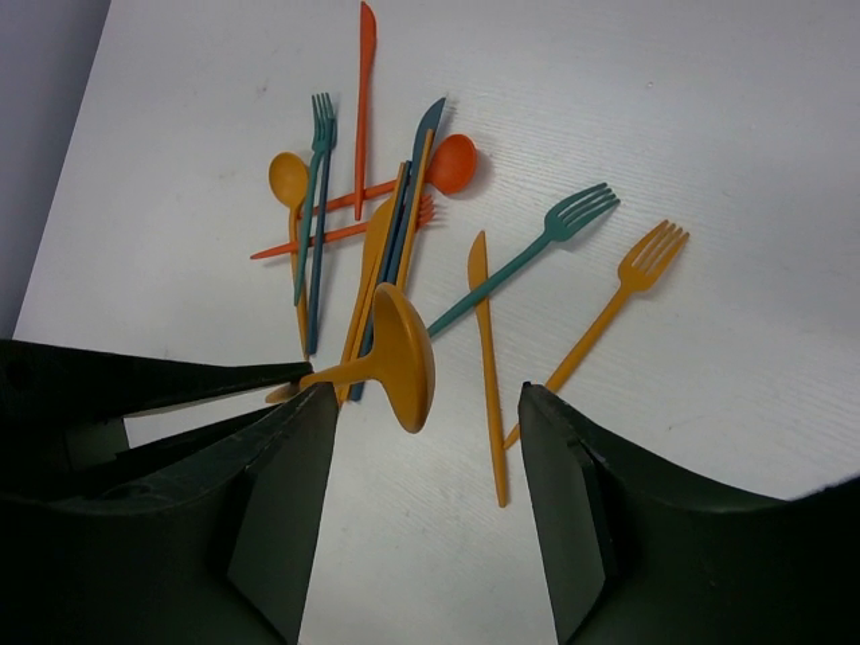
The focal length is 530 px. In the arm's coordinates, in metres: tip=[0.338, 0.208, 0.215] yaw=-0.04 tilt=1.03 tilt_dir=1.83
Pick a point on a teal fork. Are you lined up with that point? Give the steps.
Teal fork: pixel (538, 249)
Where the gripper would land, going straight down: (425, 394)
Gap right in the image ≈ -0.022 m, after correcting for the viewing angle (in raw pixels, the point is right of the landing spot)
Gap up in the image ≈ 0.087 m
Image right, in the arm's axes = (cos(yaw), sin(yaw)) = (cos(-0.04), sin(-0.04)) = (0.999, -0.040)
Image up, in the arm's axes = (-sin(yaw), cos(yaw)) = (0.040, 0.999)
Move = gap right × image right + gap up × image up = -0.022 × (0.999, -0.040) + 0.087 × (0.040, 0.999) = (-0.018, 0.088) m
Target = tip + move = (0.338, 0.208) + (-0.018, 0.088) = (0.320, 0.296) m
Length of the move = √((-0.018)² + 0.088²) = 0.090 m
Lined up (within 0.02 m)? 0.090 ≥ 0.02, so no
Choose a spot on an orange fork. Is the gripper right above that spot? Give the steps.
Orange fork: pixel (613, 303)
Where the gripper would land, going straight down: (425, 394)
Gap right in the image ≈ 0.024 m
Gap up in the image ≈ 0.048 m
Image right, in the arm's axes = (cos(yaw), sin(yaw)) = (cos(-0.04), sin(-0.04)) = (0.999, -0.040)
Image up, in the arm's axes = (-sin(yaw), cos(yaw)) = (0.040, 0.999)
Move = gap right × image right + gap up × image up = 0.024 × (0.999, -0.040) + 0.048 × (0.040, 0.999) = (0.026, 0.047) m
Target = tip + move = (0.338, 0.208) + (0.026, 0.047) = (0.364, 0.255) m
Length of the move = √(0.026² + 0.047²) = 0.054 m
Lined up (within 0.02 m)? 0.054 ≥ 0.02, so no
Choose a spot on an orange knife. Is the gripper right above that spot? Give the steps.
Orange knife: pixel (487, 363)
Where the gripper would land, going straight down: (425, 394)
Gap right in the image ≈ -0.062 m, after correcting for the viewing angle (in raw pixels, the point is right of the landing spot)
Gap up in the image ≈ 0.013 m
Image right, in the arm's axes = (cos(yaw), sin(yaw)) = (cos(-0.04), sin(-0.04)) = (0.999, -0.040)
Image up, in the arm's axes = (-sin(yaw), cos(yaw)) = (0.040, 0.999)
Move = gap right × image right + gap up × image up = -0.062 × (0.999, -0.040) + 0.013 × (0.040, 0.999) = (-0.061, 0.015) m
Target = tip + move = (0.338, 0.208) + (-0.061, 0.015) = (0.277, 0.223) m
Length of the move = √((-0.061)² + 0.015²) = 0.063 m
Lined up (within 0.02 m)? 0.063 ≥ 0.02, so no
